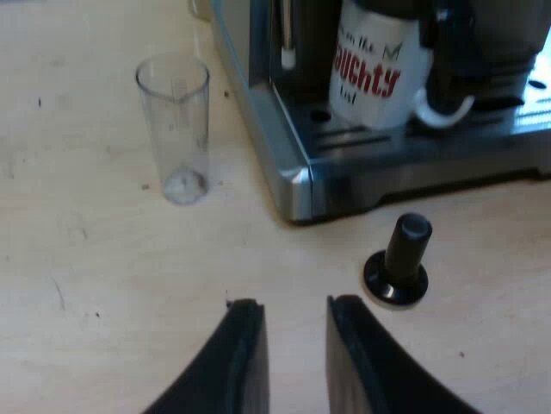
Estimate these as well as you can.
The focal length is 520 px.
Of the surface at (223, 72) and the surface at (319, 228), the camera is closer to the surface at (319, 228).
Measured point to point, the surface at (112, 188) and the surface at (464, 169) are 12 inches apart.
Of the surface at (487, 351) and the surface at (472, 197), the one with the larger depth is the surface at (472, 197).
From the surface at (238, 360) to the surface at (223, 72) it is 21 inches.
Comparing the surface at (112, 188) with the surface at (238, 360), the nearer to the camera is the surface at (238, 360).
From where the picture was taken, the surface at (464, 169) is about 18 inches away.
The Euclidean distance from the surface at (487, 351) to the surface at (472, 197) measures 6 inches.
